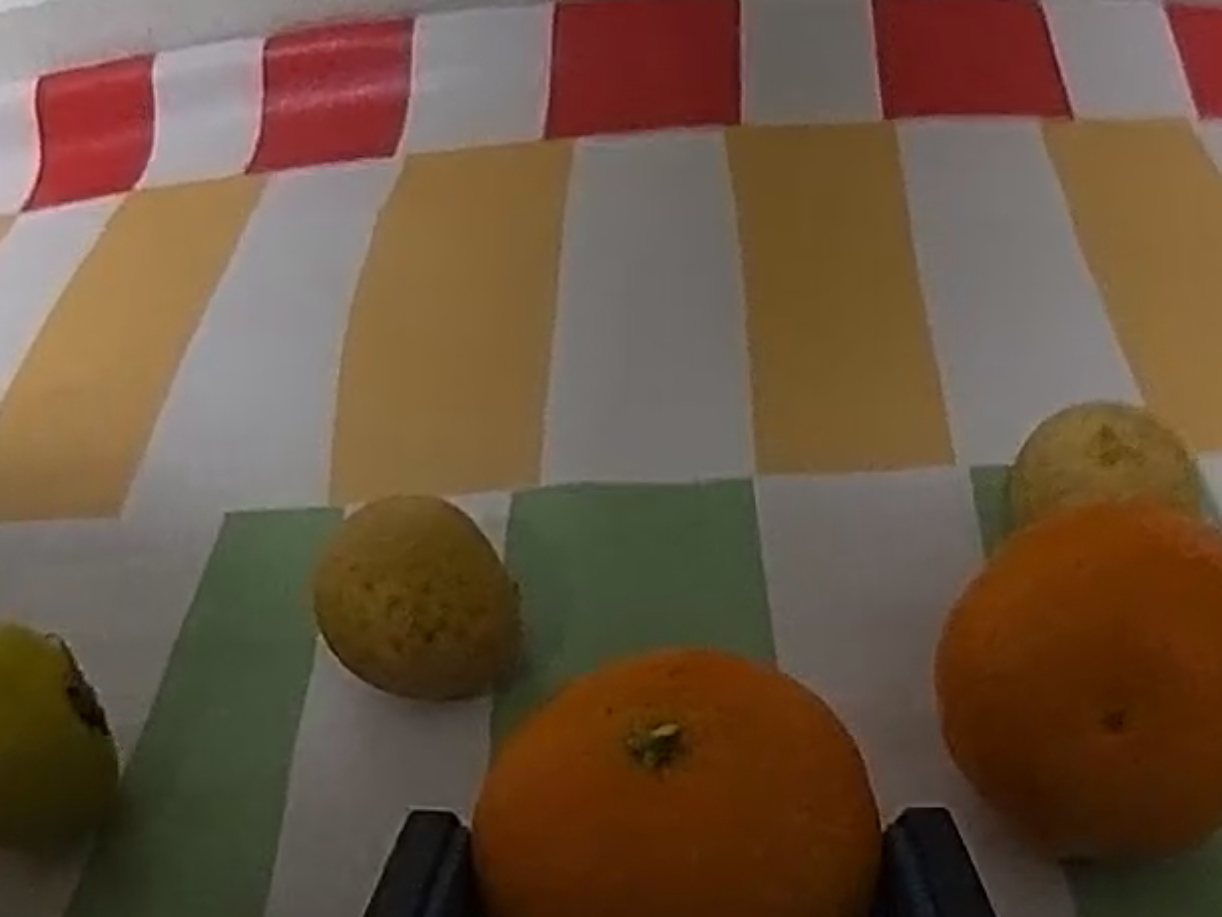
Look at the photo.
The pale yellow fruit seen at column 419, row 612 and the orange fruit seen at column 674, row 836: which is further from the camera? pale yellow fruit
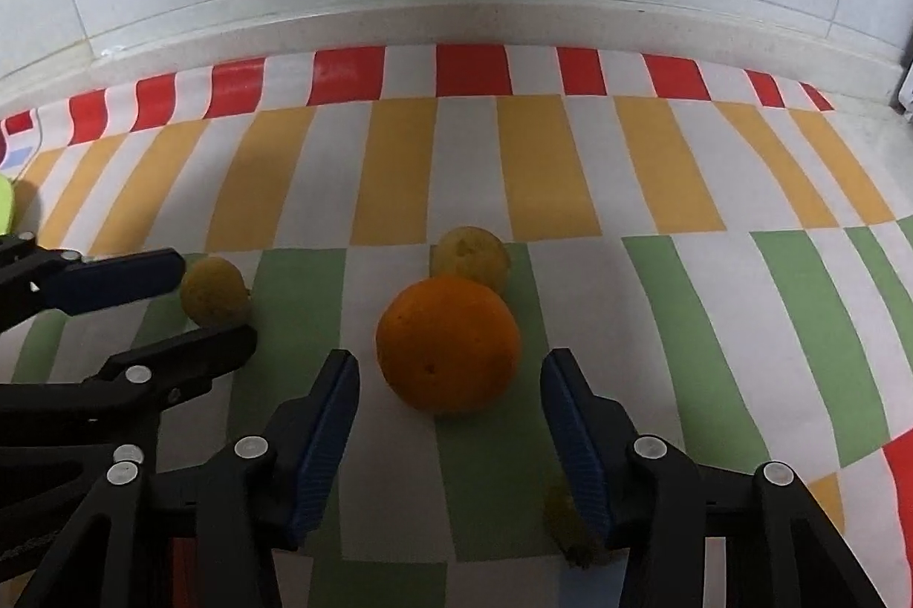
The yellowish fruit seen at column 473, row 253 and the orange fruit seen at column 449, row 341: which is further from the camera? yellowish fruit
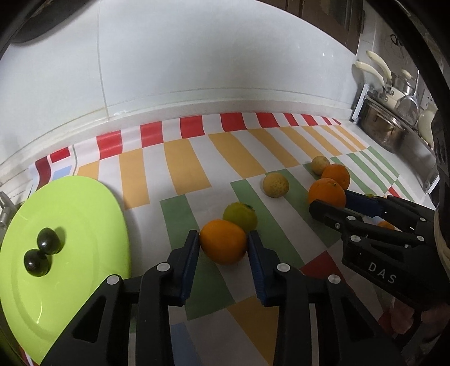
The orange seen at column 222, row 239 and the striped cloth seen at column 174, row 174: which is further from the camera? striped cloth
